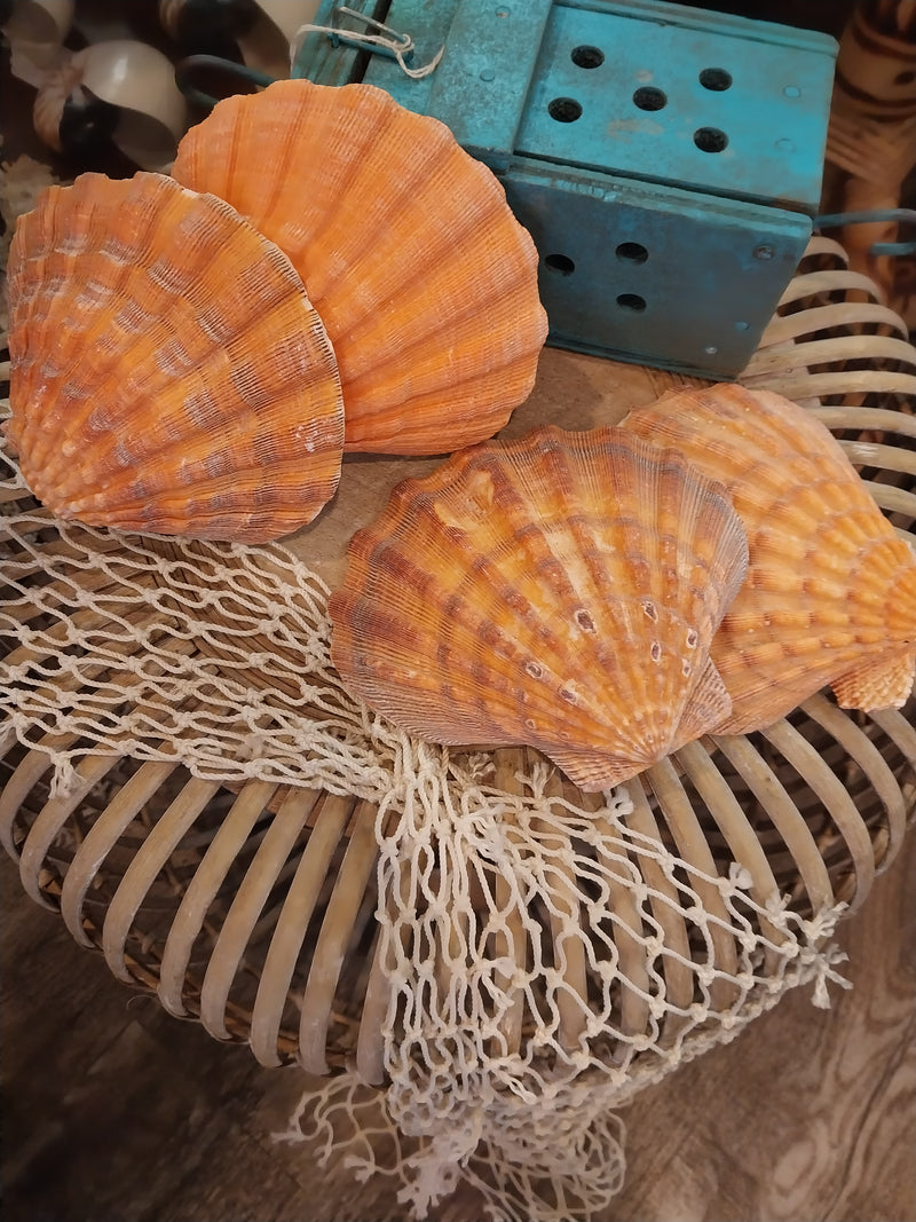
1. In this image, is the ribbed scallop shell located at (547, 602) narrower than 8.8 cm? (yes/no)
No
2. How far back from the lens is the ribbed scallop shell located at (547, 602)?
42.2 cm
